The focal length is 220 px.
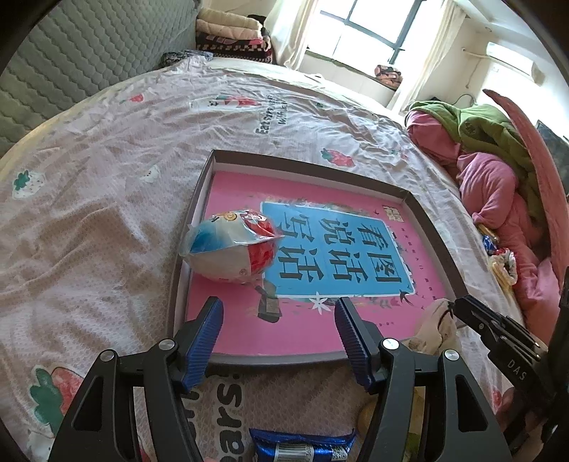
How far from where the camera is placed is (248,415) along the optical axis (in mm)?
109

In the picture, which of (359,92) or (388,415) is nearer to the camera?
(388,415)

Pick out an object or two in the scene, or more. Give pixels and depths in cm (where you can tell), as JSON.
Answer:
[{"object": "wrapped ball", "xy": [231, 245], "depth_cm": 13.5}, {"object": "tray", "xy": [199, 185], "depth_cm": 19.4}, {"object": "blue packet", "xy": [302, 450]}]

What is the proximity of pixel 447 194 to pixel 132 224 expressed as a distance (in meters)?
0.622

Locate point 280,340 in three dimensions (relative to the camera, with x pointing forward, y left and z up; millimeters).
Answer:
(150, 0, -70)

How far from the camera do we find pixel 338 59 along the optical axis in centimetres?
189.4

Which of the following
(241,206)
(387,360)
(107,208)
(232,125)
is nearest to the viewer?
(387,360)

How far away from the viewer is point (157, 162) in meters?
0.225

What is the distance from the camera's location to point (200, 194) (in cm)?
19.8

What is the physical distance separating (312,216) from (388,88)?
120.82 inches

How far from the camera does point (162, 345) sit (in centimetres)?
7.0

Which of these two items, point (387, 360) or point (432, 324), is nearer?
point (387, 360)

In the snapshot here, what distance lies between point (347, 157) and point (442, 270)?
269 millimetres

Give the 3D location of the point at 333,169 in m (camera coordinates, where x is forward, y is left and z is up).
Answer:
(0.280, -0.070, 0.100)

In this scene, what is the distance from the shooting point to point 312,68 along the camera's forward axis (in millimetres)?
1987

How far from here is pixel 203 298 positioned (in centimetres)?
15.4

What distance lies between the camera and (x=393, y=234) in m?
0.268

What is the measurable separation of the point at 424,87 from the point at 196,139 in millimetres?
3218
